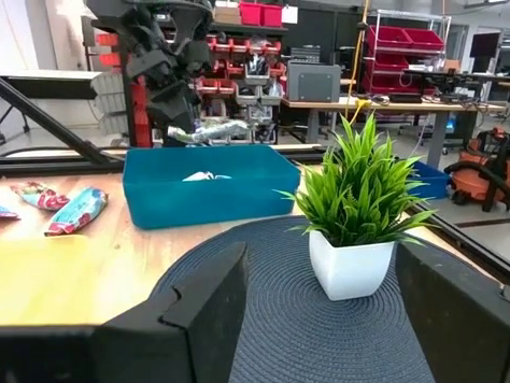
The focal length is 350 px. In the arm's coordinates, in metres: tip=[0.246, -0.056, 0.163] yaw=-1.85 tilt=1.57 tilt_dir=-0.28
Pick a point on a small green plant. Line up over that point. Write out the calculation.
Small green plant: pixel (358, 204)
Spot straight below the gripper: below the picture
Error right in the picture ≈ 0.053 m
Error up in the picture ≈ 0.195 m
Picture right, in the arm's axes = (cos(yaw), sin(yaw)) = (cos(-1.85), sin(-1.85)) = (-0.276, -0.961)
Picture up, in the arm's axes = (-sin(yaw), cos(yaw)) = (0.961, -0.276)
Move = error right × picture right + error up × picture up = 0.053 × (-0.276, -0.961) + 0.195 × (0.961, -0.276) = (0.173, -0.105) m
New position = tip + move = (0.246, -0.056) + (0.173, -0.105) = (0.419, -0.161) m
Distance to move = √(0.173² + (-0.105)²) = 0.202 m
Already lined up (within 0.02 m)? 0.202 ≥ 0.02, so no
